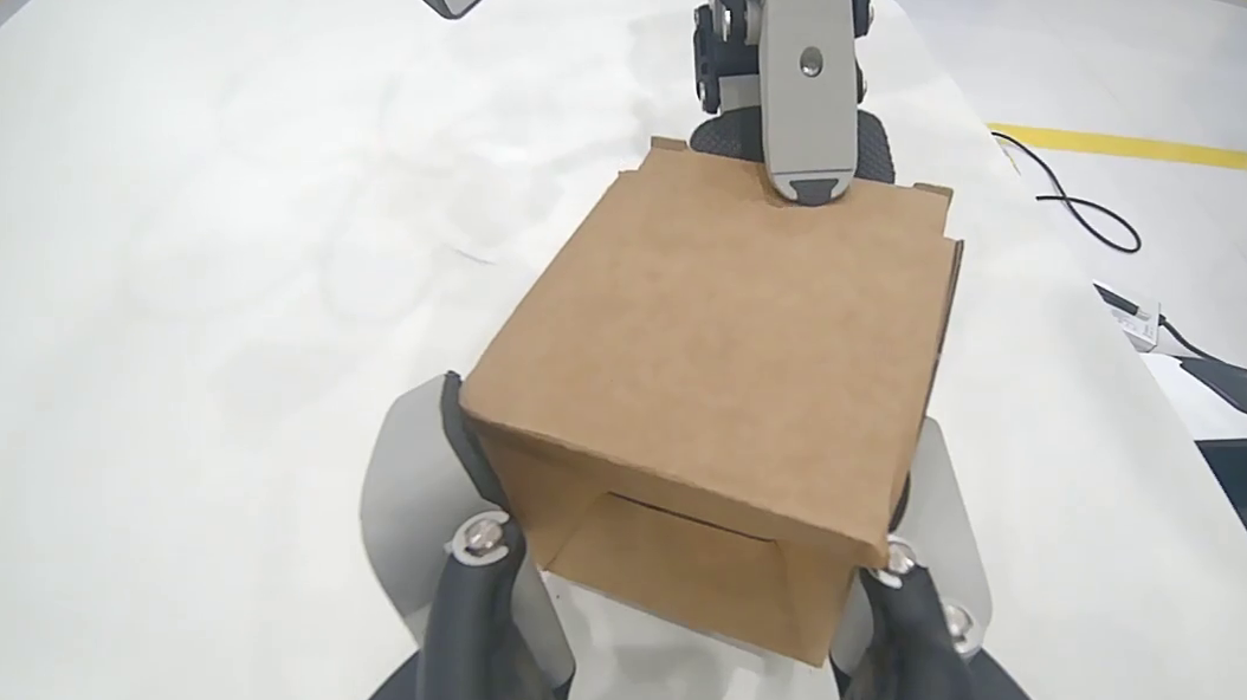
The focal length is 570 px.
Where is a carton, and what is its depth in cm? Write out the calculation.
Pixel: (725, 354)
Edge pixels: (513, 314), (917, 438)
Size in pixels = sqrt((917 - 513)**2 + (438 - 314)**2) = 423 px
Physical size ~ 7.8 cm
Depth = focal length * physical size / size in pixels = 570 * 7.8 / 423 = 10.5 cm
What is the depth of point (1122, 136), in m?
1.60
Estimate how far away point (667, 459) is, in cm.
9.0
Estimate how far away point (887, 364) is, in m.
0.10
